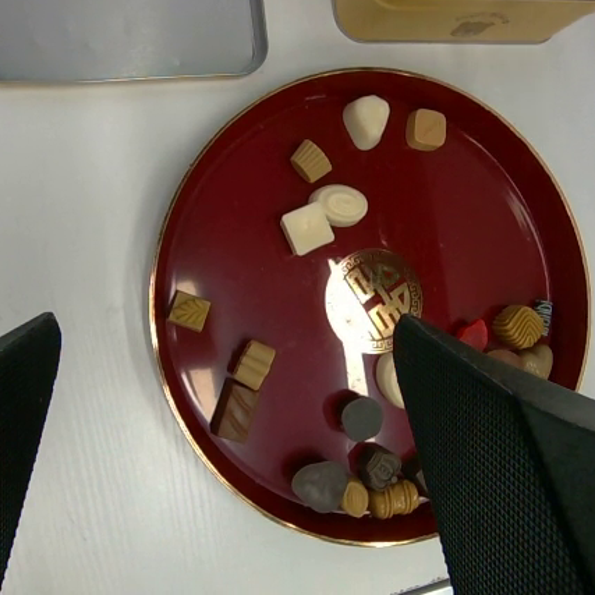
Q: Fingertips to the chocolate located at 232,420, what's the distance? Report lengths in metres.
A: Approx. 0.191 metres
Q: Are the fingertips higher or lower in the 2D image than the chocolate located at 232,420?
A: Higher
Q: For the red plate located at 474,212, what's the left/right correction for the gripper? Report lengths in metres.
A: 0.172 metres to the right
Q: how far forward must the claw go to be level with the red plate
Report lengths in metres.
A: Approx. 0.191 metres
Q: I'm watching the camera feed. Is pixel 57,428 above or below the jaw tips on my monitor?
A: Below
